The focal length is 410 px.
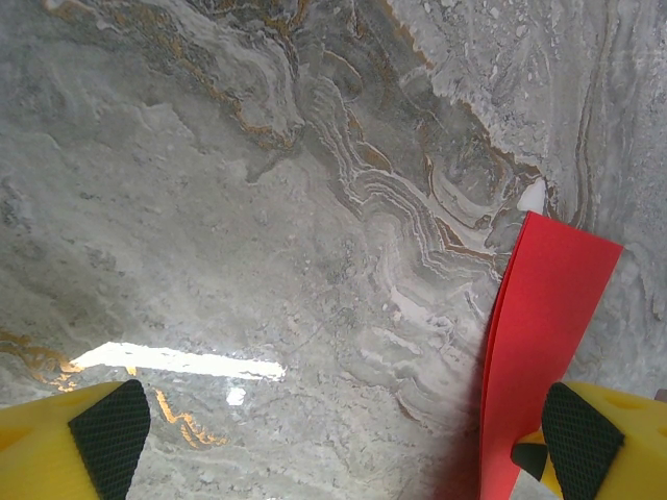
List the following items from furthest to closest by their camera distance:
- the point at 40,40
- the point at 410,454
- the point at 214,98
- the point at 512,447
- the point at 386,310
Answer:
the point at 512,447 → the point at 410,454 → the point at 386,310 → the point at 214,98 → the point at 40,40

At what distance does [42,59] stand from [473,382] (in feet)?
0.682

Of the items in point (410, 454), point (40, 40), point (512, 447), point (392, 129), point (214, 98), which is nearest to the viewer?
point (40, 40)

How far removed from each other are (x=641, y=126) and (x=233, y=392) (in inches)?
9.53

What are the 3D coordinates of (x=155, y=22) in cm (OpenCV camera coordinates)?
(-4.2, -5.2, 9.2)

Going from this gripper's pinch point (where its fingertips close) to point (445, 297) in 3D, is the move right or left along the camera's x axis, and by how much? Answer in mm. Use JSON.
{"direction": "right", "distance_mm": 44}

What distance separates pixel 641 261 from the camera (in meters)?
0.269

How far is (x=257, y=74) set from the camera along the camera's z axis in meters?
0.108

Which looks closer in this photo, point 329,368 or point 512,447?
point 329,368

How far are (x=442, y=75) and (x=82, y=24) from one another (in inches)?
4.13

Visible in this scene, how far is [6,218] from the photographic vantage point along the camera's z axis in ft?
0.292

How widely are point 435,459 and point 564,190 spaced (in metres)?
0.151

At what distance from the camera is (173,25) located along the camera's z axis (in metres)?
0.094

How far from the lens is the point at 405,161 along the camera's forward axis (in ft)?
0.465

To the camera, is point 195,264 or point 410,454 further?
point 410,454

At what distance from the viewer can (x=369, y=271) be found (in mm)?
148

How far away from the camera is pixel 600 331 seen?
26.9 centimetres

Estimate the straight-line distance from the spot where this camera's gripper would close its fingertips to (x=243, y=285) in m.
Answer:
0.050

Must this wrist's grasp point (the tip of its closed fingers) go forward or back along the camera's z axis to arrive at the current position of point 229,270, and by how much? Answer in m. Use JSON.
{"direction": "forward", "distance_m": 0.027}

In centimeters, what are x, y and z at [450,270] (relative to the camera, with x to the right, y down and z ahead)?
(4.7, 0.8, 17.1)

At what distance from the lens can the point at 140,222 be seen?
10.3 cm

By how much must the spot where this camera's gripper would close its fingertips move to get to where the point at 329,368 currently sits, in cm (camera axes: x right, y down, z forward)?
(-0.5, 0.9, 5.9)

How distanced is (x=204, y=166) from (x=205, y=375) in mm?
64

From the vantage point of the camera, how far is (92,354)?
0.351 ft

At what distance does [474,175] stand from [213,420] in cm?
13.1

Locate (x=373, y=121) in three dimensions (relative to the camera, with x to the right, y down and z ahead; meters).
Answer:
(0.011, -0.041, 0.130)

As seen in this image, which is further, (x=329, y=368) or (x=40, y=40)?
(x=329, y=368)
